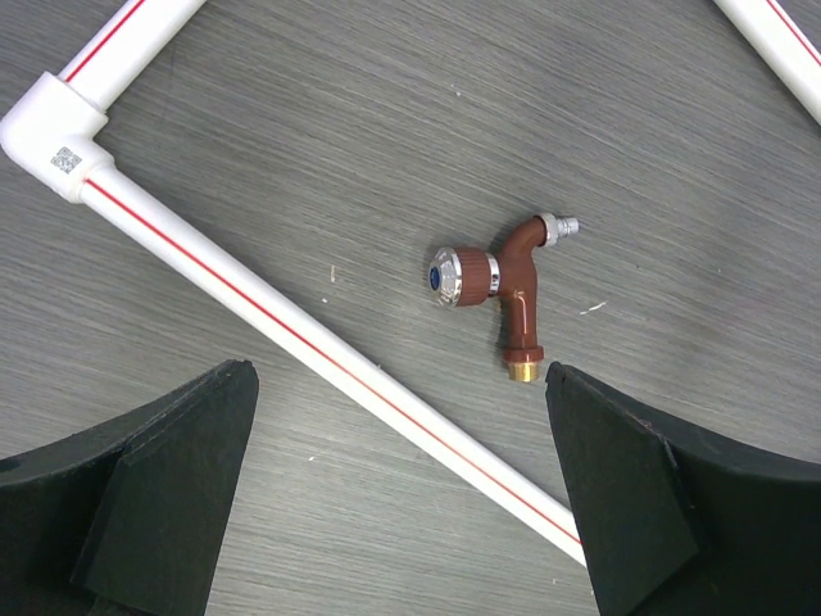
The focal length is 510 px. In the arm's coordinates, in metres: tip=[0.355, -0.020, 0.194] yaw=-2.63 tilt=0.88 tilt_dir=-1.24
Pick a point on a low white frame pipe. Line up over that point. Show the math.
Low white frame pipe: at (49, 131)
Going straight down, the gripper lands at: (343, 336)
Offset right in the image ~ -0.150 m
Offset up in the image ~ 0.107 m
Image right, in the arm's axes = (cos(yaw), sin(yaw)) = (cos(-2.63), sin(-2.63)) = (-0.872, -0.490)
Image up, in the arm's axes = (-sin(yaw), cos(yaw)) = (0.490, -0.872)
Move = offset right * image right + offset up * image up = -0.150 * (-0.872, -0.490) + 0.107 * (0.490, -0.872) = (0.183, -0.020) m
Goal = tip + move = (0.355, -0.020) + (0.183, -0.020) = (0.538, -0.040) m
Distance to move = sqrt(0.183**2 + (-0.020)**2) = 0.184 m
Lined up before moving (within 0.02 m)? 0.184 >= 0.02, so no
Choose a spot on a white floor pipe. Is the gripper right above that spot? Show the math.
White floor pipe: at (765, 25)
Going straight down, the gripper lands at: (343, 336)
Offset right in the image ~ 0.298 m
Offset up in the image ~ 0.220 m
Image right, in the arm's axes = (cos(yaw), sin(yaw)) = (cos(-2.63), sin(-2.63)) = (-0.872, -0.490)
Image up, in the arm's axes = (-sin(yaw), cos(yaw)) = (0.490, -0.872)
Move = offset right * image right + offset up * image up = 0.298 * (-0.872, -0.490) + 0.220 * (0.490, -0.872) = (-0.152, -0.338) m
Goal = tip + move = (0.355, -0.020) + (-0.152, -0.338) = (0.203, -0.358) m
Distance to move = sqrt((-0.152)**2 + (-0.338)**2) = 0.371 m
Lined up (within 0.02 m)? 0.371 >= 0.02, so no
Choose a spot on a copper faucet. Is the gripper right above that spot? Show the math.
Copper faucet: at (466, 276)
Going straight down, the gripper lands at: (343, 336)
Offset right in the image ~ 0.071 m
Offset up in the image ~ 0.037 m
Image right, in the arm's axes = (cos(yaw), sin(yaw)) = (cos(-2.63), sin(-2.63)) = (-0.872, -0.490)
Image up, in the arm's axes = (-sin(yaw), cos(yaw)) = (0.490, -0.872)
Move = offset right * image right + offset up * image up = 0.071 * (-0.872, -0.490) + 0.037 * (0.490, -0.872) = (-0.044, -0.067) m
Goal = tip + move = (0.355, -0.020) + (-0.044, -0.067) = (0.311, -0.087) m
Distance to move = sqrt((-0.044)**2 + (-0.067)**2) = 0.080 m
Lined up (within 0.02 m)? 0.080 >= 0.02, so no
